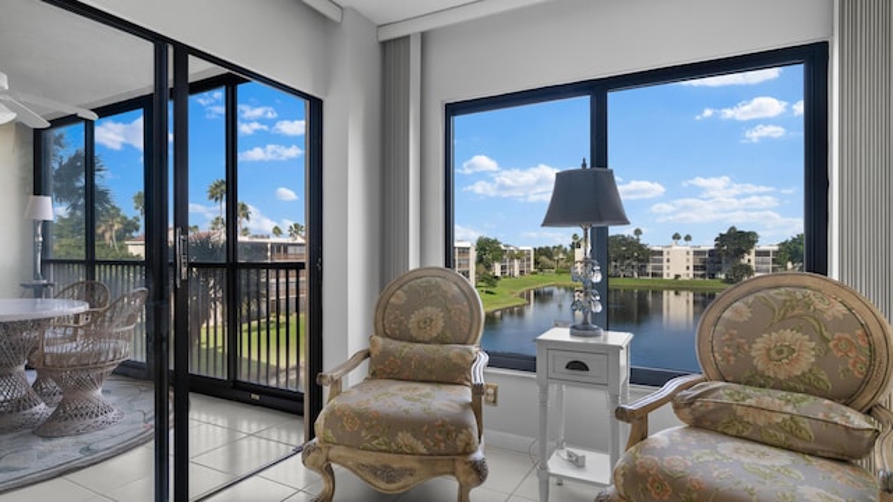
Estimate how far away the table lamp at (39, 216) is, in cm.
167.2
